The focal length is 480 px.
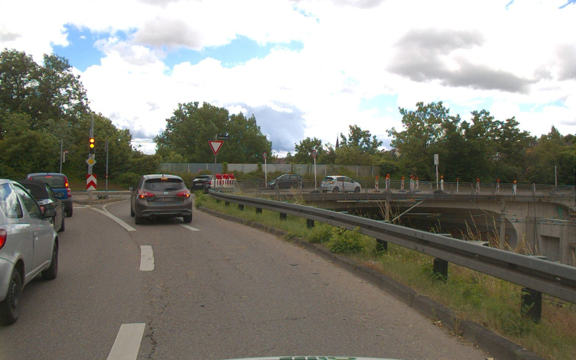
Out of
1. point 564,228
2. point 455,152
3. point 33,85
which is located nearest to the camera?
point 564,228

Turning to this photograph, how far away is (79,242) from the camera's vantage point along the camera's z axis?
37.5 ft

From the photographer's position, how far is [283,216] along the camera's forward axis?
1457 centimetres

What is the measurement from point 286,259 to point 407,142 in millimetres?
53095

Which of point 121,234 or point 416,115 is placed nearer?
point 121,234

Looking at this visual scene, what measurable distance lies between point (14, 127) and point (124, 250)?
39.6 metres

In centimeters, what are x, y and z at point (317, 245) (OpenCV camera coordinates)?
(51, 136, 1006)

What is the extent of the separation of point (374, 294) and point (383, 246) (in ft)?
8.47

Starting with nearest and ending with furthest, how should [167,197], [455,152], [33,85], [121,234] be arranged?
[121,234] → [167,197] → [33,85] → [455,152]

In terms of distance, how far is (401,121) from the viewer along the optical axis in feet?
196

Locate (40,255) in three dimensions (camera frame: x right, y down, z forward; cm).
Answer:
(-325, 97, 625)

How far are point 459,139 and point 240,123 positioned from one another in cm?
3446

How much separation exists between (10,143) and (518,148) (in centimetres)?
5806

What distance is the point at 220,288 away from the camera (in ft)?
22.8

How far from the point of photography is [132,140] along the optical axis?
48.0 m

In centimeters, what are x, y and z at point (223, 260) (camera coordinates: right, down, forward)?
(-129, 148, 903)

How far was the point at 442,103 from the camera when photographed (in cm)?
6081

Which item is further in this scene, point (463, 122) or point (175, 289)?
point (463, 122)

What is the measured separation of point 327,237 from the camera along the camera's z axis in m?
10.3

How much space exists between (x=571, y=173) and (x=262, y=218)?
2302 inches

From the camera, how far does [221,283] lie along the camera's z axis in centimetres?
709

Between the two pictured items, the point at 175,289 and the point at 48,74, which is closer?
the point at 175,289

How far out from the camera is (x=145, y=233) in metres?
13.0
